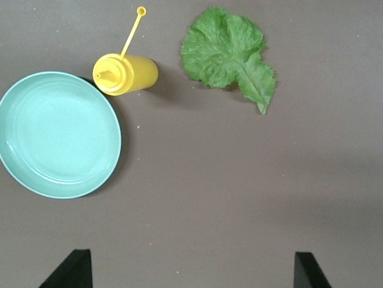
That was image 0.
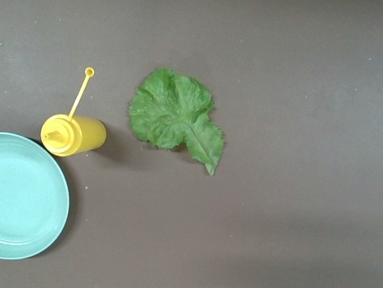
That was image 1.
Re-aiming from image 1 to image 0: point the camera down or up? Down.
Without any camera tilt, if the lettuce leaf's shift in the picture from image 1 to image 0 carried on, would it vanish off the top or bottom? Top.
